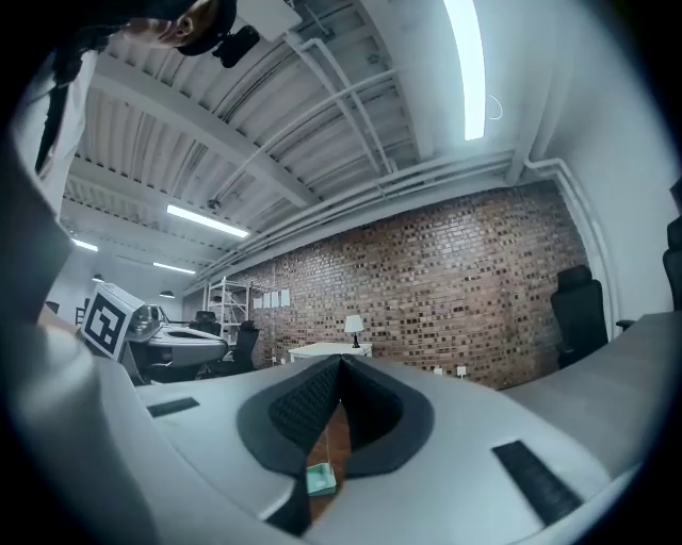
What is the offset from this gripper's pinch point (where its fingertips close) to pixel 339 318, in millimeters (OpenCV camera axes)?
(8, 579, 1949)

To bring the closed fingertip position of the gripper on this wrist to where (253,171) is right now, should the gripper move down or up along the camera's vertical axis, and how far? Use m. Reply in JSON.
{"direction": "up", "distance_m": 1.093}

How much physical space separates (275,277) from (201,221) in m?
1.56

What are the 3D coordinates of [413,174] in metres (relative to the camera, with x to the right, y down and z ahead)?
(0.854, -1.111, 1.575)

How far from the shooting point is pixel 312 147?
151.3 cm

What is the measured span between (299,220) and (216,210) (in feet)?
4.91

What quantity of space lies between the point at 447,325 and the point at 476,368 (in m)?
0.57

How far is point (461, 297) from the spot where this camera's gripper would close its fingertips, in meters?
1.83

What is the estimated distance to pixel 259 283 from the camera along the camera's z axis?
3.10 metres

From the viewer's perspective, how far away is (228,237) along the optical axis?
3124 mm

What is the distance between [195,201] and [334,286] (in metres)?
2.60

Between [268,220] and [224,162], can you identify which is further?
[268,220]

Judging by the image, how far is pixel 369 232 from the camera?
6.897 feet

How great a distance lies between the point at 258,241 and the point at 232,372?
227.2 centimetres

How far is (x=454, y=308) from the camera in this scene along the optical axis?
1.43 meters

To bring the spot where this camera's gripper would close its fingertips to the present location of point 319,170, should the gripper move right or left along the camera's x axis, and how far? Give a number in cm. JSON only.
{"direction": "left", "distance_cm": 24.9}

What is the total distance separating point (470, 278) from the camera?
1.40 m

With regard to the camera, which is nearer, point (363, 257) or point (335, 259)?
point (363, 257)

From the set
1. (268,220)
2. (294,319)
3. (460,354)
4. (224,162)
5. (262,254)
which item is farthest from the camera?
(262,254)

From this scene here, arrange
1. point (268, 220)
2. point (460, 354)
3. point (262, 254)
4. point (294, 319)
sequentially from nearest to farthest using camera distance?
point (460, 354)
point (294, 319)
point (268, 220)
point (262, 254)

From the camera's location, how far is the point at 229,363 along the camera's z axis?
5.820 ft

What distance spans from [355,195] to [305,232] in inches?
43.89

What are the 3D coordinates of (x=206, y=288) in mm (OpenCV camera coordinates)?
(-4344, 593, 4340)

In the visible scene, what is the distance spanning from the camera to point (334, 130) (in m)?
1.33

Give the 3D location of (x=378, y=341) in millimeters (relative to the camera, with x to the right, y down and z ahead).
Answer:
(459, 819, 1747)

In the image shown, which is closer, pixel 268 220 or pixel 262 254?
pixel 268 220

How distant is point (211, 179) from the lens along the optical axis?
1644 millimetres
